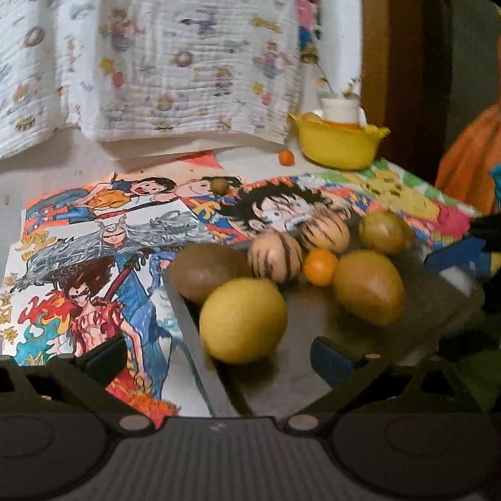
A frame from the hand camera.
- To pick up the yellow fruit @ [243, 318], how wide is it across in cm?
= 5.9
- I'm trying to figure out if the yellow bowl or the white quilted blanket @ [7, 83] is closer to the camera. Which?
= white quilted blanket
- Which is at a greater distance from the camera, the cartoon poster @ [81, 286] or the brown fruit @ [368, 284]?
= cartoon poster
